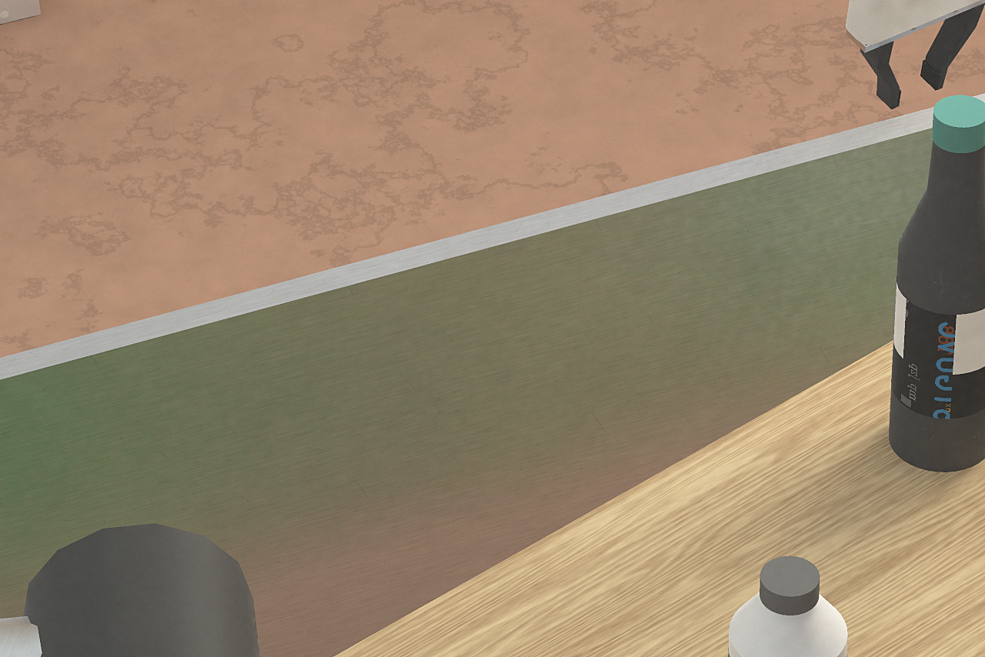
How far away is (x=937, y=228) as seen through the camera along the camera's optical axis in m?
2.001

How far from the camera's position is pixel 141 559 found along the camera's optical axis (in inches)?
60.20

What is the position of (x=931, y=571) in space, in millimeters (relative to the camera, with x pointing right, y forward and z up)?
(243, 2030, -135)

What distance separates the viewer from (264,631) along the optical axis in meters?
2.386

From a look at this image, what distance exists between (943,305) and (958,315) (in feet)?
0.035

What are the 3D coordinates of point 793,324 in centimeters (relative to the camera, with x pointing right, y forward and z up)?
(19.7, 240.7, 0.3)

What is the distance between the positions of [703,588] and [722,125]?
205.9 cm

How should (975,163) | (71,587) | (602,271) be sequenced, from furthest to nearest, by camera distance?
(602,271) > (975,163) > (71,587)

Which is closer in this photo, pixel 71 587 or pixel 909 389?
pixel 71 587

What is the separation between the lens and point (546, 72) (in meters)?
4.135

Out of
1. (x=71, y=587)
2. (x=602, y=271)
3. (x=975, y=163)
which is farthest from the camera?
(x=602, y=271)

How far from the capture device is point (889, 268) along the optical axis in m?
2.411

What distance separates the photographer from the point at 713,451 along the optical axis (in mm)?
2114

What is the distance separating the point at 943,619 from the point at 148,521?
1.791 feet

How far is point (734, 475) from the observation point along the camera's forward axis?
82.59 inches

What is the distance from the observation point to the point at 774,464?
6.903 feet

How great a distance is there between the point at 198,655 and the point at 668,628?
0.552 metres

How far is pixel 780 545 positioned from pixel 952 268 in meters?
0.184

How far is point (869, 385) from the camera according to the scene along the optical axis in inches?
84.91

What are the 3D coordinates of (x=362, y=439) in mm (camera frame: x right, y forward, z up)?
(-82, 2320, -70)

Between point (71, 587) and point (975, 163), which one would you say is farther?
point (975, 163)

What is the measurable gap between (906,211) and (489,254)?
0.297 meters
